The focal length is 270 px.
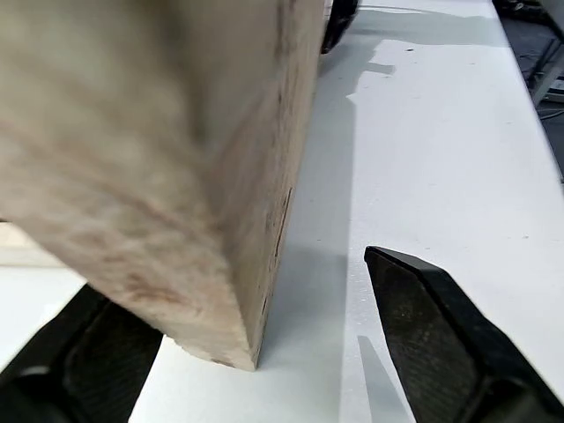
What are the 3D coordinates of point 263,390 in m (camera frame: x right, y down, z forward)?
(-0.007, 0.064, 0.107)

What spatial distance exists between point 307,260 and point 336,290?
0.069 ft

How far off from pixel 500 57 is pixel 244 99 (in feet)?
1.10

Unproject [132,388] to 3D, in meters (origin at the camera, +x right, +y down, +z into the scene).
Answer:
(-0.036, 0.038, 0.065)

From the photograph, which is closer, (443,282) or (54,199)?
(54,199)

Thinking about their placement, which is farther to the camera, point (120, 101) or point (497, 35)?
point (497, 35)

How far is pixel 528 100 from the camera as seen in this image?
220 mm

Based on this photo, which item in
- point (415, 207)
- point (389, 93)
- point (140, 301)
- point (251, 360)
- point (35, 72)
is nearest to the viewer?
point (35, 72)

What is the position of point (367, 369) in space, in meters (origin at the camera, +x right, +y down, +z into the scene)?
(0.035, 0.057, 0.111)

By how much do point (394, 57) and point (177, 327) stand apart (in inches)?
12.10

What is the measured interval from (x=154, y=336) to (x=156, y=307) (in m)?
0.02

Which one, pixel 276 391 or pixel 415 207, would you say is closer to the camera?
pixel 276 391

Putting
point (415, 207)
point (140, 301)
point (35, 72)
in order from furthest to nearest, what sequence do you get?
point (415, 207) > point (140, 301) > point (35, 72)

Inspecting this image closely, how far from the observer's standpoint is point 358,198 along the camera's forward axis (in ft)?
0.54

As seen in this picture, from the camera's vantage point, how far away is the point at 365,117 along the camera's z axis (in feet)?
0.70

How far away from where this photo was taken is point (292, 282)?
13.3cm

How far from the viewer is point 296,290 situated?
13.0 centimetres

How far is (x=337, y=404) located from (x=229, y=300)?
0.08 m

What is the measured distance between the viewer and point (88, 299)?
2.37 inches

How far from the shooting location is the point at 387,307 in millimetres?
82

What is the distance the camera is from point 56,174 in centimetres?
3.5

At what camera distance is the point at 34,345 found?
0.05 m

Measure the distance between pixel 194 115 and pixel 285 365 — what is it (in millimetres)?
107
